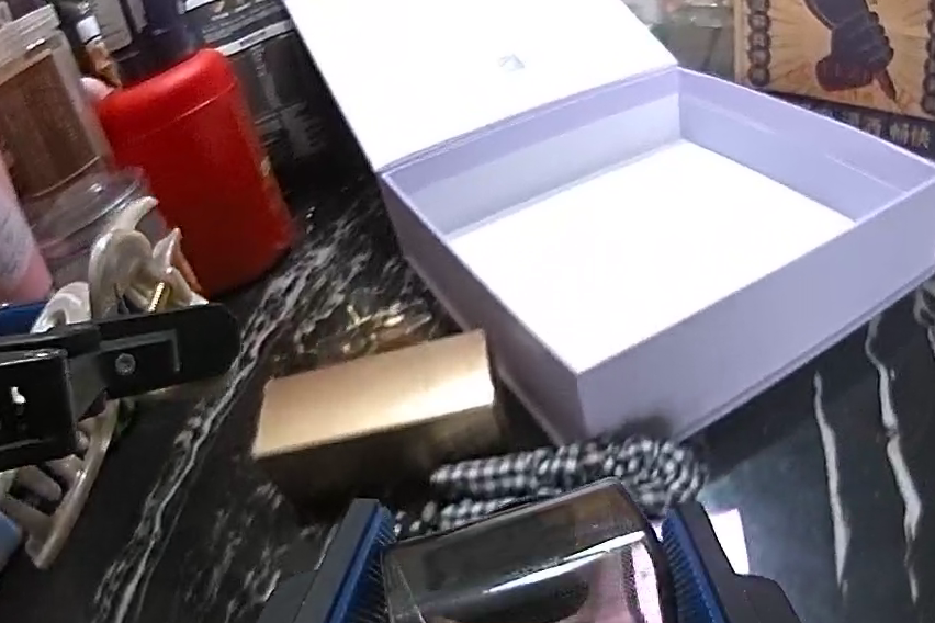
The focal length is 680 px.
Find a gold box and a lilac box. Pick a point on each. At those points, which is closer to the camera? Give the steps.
Gold box: pixel (374, 422), depth ≈ 24.8 cm
Lilac box: pixel (649, 235), depth ≈ 37.3 cm
Compare the depths: 24.8 < 37.3
Answer: gold box
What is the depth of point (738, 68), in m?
0.392
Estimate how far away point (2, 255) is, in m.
0.254
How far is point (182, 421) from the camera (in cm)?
32.9
